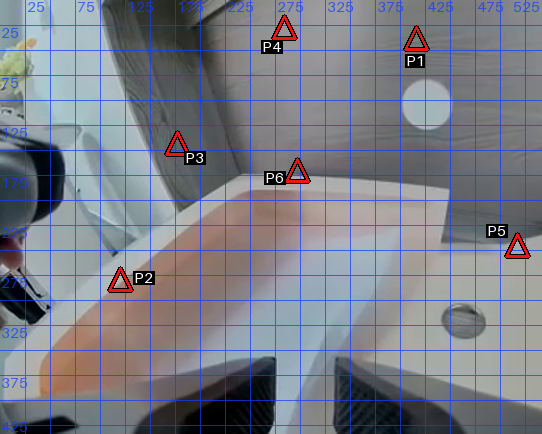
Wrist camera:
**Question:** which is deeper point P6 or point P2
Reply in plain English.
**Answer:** Of point P6 and point P2, the camera is farther from point P6.

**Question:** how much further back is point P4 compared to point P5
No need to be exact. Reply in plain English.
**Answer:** Along the optical axis, point P4 lies beyond point P5 by 0.12 m.

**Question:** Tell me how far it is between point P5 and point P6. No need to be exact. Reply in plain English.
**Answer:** The distance of point P5 from point P6 is about 0.29 m.

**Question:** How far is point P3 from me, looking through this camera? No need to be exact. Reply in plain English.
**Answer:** The camera is separated from point P3 by 0.35 m.

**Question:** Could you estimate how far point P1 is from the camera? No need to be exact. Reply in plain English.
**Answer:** Along the camera's viewing axis, point P1 is 0.17 m out.

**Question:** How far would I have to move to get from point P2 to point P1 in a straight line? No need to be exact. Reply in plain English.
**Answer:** Going straight from point P2 to point P1 covers 0.33 m.

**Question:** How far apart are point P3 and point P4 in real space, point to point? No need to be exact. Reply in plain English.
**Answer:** A string stretched from point P3 to point P4 would measure 0.21 m.

